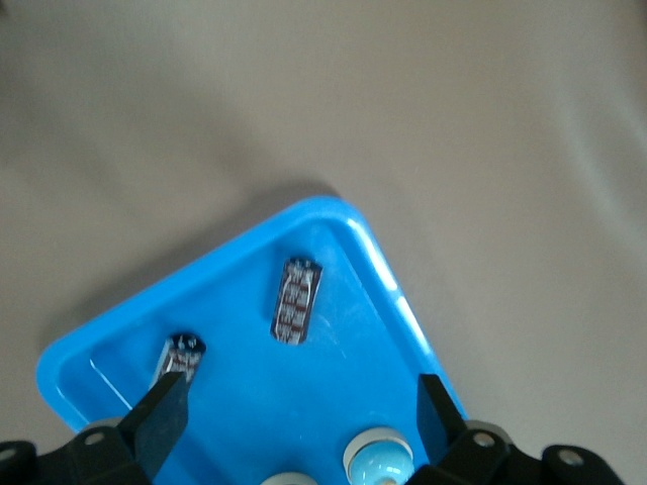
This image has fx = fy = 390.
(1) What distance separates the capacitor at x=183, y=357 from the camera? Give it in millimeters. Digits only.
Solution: 282
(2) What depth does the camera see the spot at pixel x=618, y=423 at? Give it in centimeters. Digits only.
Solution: 40.6
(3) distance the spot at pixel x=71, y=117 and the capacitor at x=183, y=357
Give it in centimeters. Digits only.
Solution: 18.0
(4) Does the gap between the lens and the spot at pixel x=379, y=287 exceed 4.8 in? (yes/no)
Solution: Yes
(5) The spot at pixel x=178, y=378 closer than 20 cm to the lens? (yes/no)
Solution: Yes
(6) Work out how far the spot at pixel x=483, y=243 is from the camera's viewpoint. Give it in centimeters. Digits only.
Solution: 32.8
